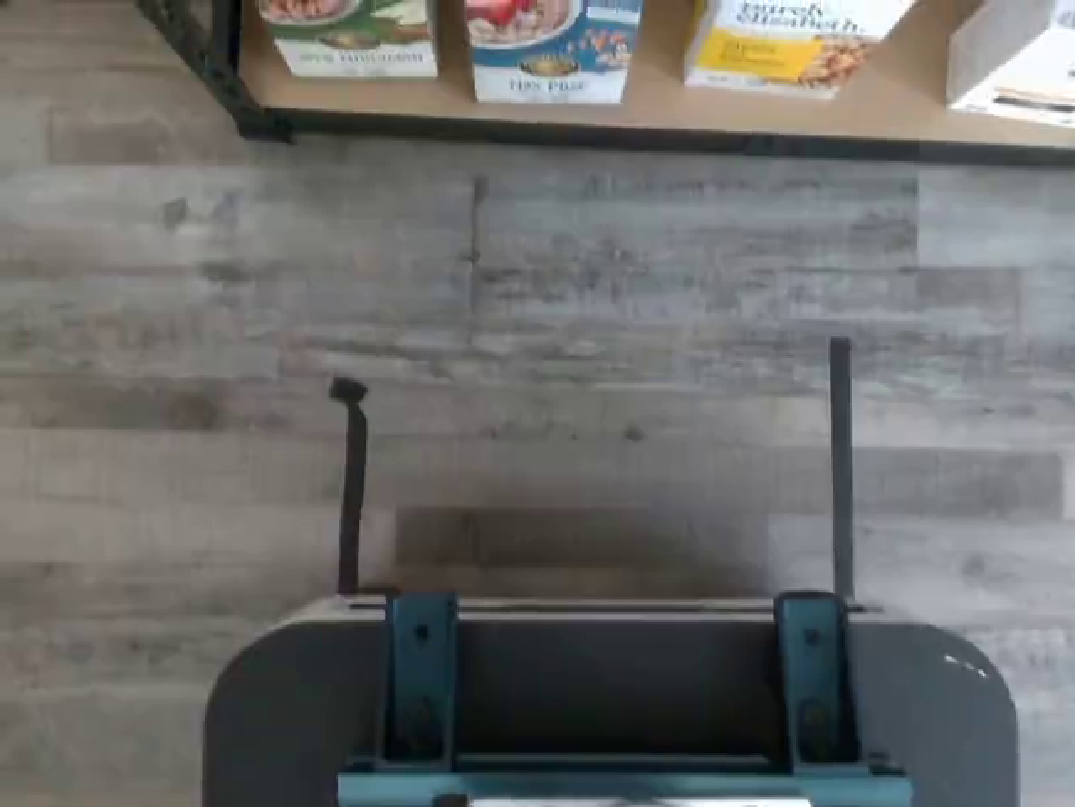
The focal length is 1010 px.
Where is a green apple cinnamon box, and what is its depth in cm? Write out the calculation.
Pixel: (326, 37)
Endpoints: (274, 38), (434, 38)
Span in pixels = 434 - 274 = 160 px
True span ≈ 12.4 cm
Distance = focal length × true span / span in pixels = 1010 × 12.4 / 160 = 78.3 cm
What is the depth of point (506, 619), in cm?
63.1
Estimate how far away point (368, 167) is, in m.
0.961
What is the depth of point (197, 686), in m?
0.950
